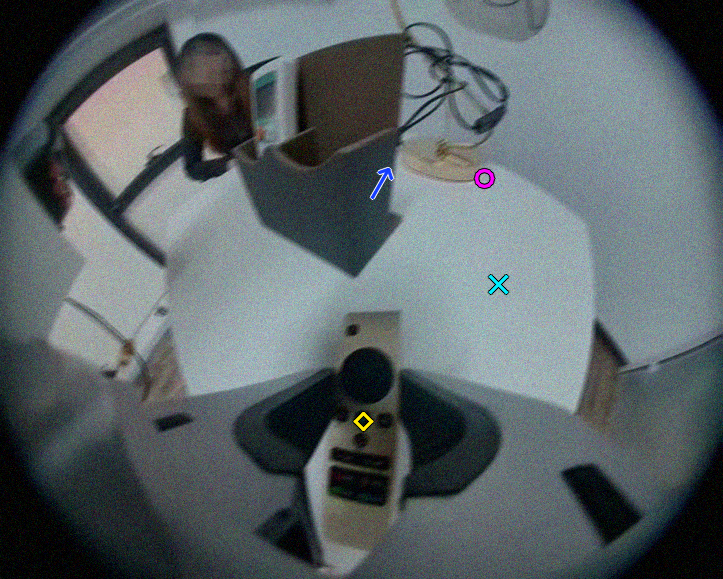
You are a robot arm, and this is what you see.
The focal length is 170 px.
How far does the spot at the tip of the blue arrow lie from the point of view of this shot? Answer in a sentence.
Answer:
Its depth is about 10.8cm.
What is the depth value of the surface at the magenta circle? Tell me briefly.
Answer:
Around 23.2cm.
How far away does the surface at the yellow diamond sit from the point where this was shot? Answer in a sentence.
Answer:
It's 9.4cm away.
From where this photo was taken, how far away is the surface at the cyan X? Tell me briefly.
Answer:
About 13.9cm from the camera.
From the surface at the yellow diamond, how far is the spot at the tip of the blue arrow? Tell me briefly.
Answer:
Straight line: 17.2cm.
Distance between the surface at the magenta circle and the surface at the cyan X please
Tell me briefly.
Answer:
Looks like 22.5cm.
